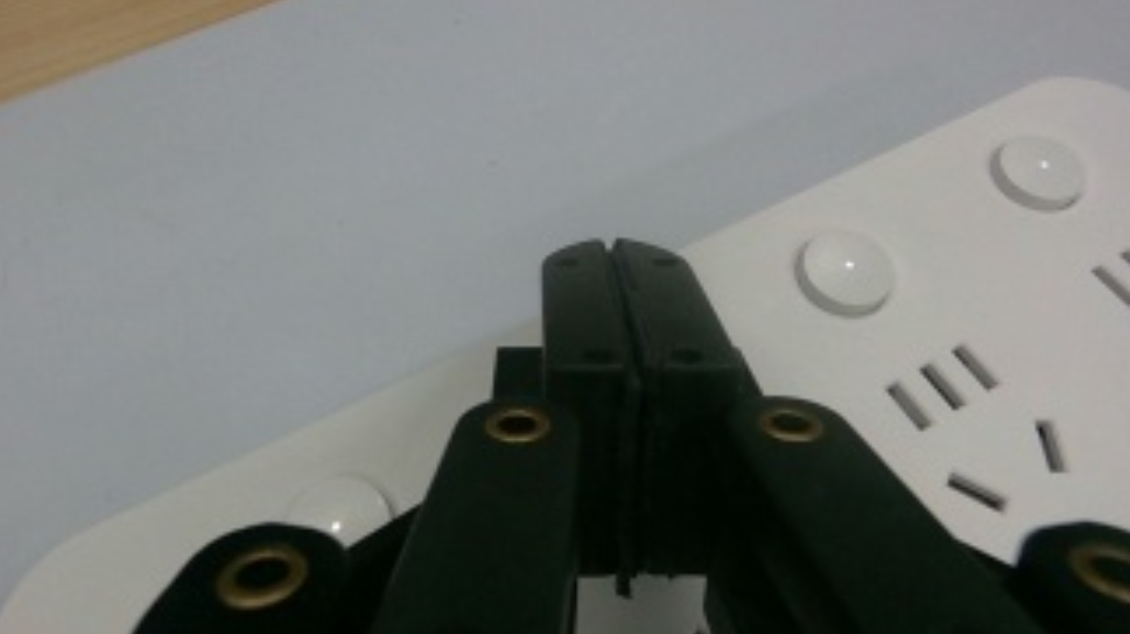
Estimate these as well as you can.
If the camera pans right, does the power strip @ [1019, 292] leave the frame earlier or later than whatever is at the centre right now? Later.
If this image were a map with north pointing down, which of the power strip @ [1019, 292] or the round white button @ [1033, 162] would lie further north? The power strip.
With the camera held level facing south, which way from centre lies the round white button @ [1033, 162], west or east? West.
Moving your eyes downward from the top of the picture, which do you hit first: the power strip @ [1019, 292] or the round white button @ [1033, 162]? The round white button.
